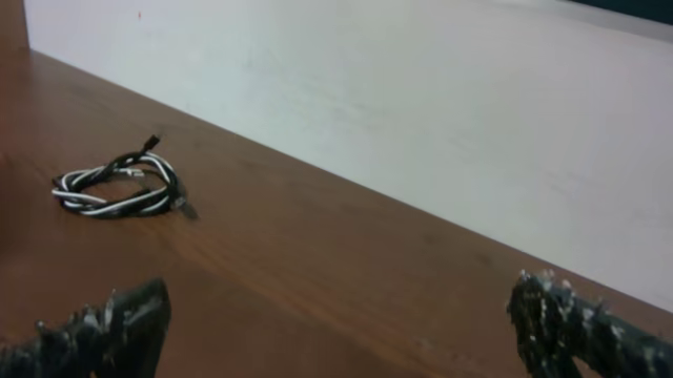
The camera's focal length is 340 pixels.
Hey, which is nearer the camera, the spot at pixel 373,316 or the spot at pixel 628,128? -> That's the spot at pixel 373,316.
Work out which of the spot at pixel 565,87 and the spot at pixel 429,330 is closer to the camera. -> The spot at pixel 429,330 is in front.
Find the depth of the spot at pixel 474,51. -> The spot at pixel 474,51 sits about 20.6in away.
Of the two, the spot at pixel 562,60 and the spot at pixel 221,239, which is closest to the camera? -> The spot at pixel 221,239, by the look of it.
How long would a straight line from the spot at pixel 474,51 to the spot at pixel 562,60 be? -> About 4.7in apart.
